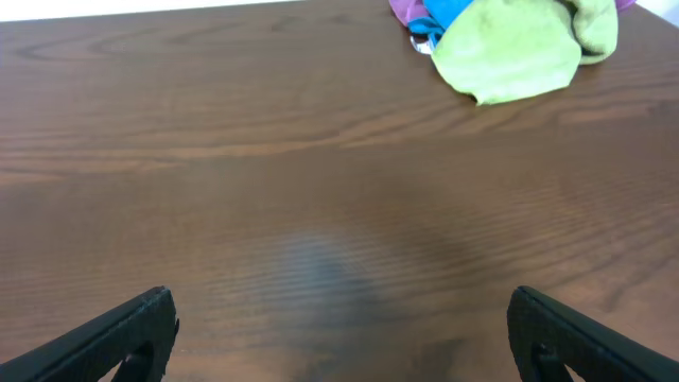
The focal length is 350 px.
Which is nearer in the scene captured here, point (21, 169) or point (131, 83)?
point (21, 169)

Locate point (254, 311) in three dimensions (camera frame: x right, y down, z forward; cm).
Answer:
(-5.4, 8.0, 22.5)

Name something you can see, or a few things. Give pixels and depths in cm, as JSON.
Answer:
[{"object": "lime-green cloth", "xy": [509, 53], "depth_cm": 39.2}]

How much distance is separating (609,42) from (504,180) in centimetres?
25.2

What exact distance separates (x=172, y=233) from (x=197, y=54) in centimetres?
27.3

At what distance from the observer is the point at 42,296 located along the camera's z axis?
0.233 m

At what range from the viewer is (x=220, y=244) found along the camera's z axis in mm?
258

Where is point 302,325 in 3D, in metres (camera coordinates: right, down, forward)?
(-0.021, 0.087, 0.219)

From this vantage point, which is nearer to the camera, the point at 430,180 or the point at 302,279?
the point at 302,279

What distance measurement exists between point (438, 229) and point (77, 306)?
259 mm

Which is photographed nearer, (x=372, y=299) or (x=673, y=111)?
(x=372, y=299)

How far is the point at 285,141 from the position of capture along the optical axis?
1.081 ft

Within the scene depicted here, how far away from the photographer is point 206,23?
490mm

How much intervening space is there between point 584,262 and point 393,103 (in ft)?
0.726

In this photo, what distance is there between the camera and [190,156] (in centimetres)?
31.8

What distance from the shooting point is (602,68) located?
0.406 meters

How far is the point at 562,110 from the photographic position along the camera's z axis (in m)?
0.355

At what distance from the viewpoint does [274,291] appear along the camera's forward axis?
0.769 feet
